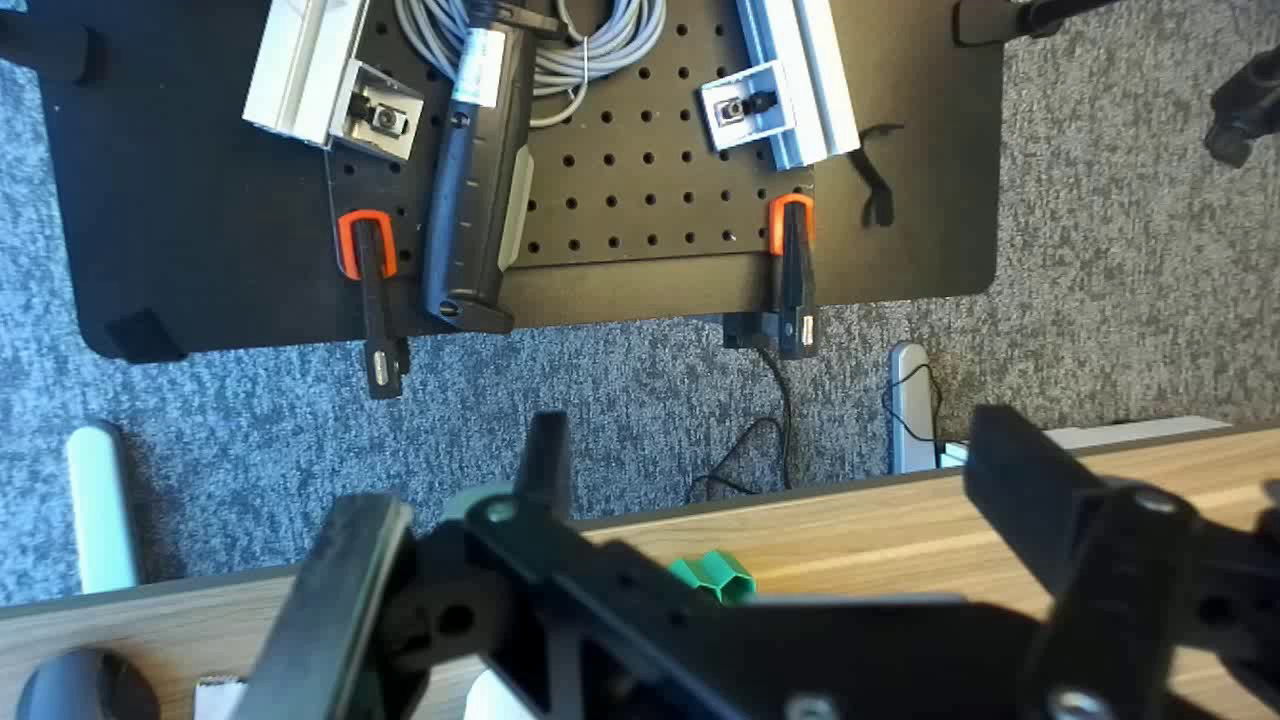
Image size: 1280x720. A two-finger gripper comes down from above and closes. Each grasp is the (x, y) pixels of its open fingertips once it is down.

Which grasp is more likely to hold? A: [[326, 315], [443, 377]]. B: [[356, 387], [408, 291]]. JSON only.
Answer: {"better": "A", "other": "blocked"}

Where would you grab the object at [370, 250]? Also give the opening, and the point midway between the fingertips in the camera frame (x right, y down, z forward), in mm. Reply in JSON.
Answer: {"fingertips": [[346, 307], [409, 300]], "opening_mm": 35, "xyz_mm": [-151, -32, 427]}

